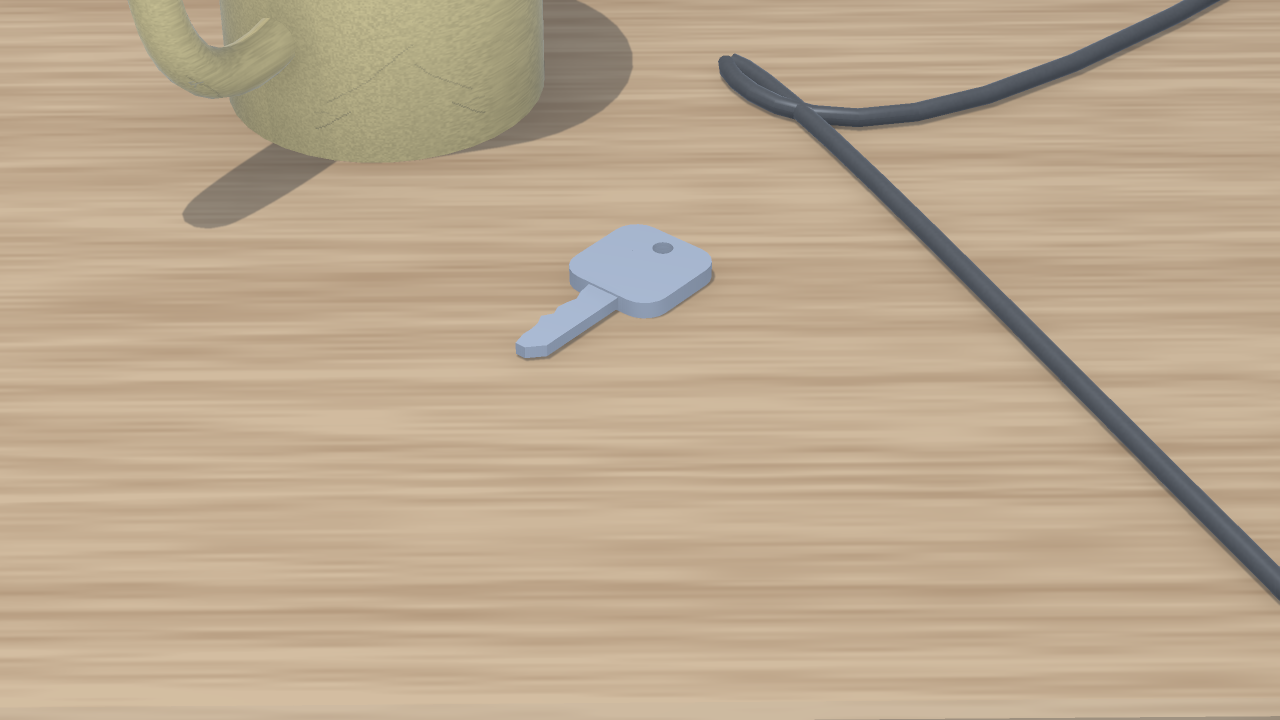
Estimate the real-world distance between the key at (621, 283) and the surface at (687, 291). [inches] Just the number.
0.5
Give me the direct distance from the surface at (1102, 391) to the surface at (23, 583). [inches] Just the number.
7.4
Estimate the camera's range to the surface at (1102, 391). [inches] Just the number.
19.3
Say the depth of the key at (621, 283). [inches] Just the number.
20.4
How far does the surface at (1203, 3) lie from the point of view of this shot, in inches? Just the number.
24.0
